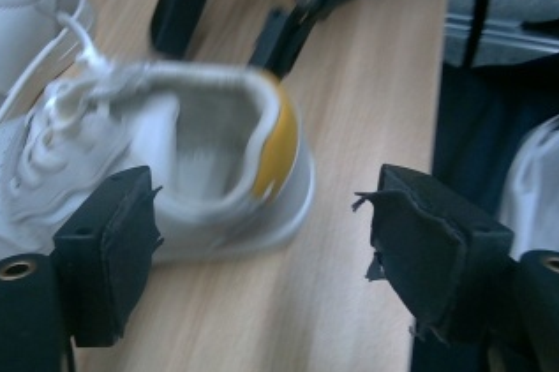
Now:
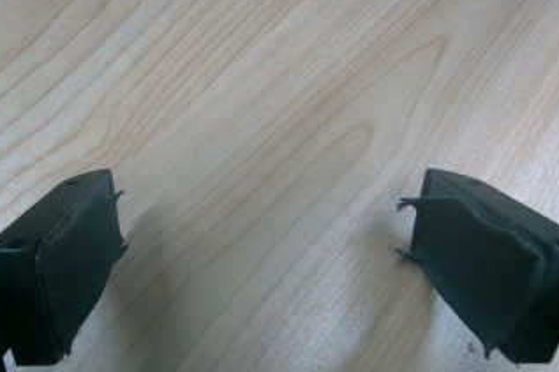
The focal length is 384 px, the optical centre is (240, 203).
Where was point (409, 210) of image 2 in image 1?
on the gripper
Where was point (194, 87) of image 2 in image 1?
out of view
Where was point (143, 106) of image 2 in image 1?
out of view
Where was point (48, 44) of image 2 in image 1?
out of view
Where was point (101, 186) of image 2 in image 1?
on the gripper
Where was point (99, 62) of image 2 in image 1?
out of view
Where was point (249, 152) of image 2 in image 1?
out of view
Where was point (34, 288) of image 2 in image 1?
on the gripper
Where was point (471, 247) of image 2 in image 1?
on the gripper
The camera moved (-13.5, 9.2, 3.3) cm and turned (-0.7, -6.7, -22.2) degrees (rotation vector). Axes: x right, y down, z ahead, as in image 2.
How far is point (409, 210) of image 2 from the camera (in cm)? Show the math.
In image 1: it moves with the camera, so can't triangulate
Depth by eye ≈ 10.7 cm
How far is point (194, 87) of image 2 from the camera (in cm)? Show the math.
In image 1: out of view, so can't triangulate
Depth by eye ≈ 12.4 cm
